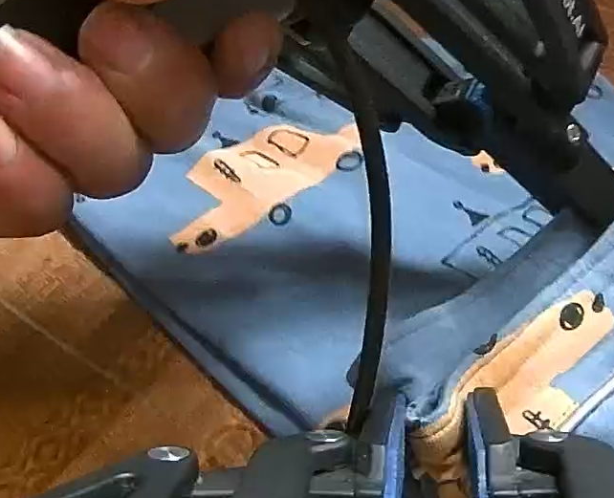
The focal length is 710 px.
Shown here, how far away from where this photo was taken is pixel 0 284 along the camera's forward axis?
0.23 m

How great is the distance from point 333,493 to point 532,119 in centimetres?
11.7

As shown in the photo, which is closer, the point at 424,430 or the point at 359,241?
the point at 424,430

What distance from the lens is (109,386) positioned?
0.20 meters

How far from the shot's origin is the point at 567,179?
0.19 m

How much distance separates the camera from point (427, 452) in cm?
13.6

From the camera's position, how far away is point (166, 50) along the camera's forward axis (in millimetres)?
146

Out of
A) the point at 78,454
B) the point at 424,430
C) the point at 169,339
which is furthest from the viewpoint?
the point at 169,339

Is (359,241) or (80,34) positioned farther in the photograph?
(359,241)

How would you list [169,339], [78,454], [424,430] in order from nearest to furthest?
[424,430] < [78,454] < [169,339]

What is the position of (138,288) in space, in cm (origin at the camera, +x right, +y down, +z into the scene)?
(-5.3, 1.2, 22.1)

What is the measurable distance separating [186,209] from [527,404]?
140 millimetres

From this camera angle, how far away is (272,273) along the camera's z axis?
222 millimetres

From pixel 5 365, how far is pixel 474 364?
0.460ft

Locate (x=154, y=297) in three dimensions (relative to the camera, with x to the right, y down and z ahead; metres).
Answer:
(-0.047, 0.015, 0.217)

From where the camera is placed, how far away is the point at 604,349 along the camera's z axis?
0.553 feet

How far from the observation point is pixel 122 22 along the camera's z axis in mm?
140

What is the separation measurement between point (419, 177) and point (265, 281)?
0.236 ft

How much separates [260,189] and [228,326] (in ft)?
0.21

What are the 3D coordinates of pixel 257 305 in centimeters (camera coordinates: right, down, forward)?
(-1.5, 1.7, 21.2)

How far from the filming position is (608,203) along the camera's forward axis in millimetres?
196

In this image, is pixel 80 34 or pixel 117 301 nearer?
pixel 80 34
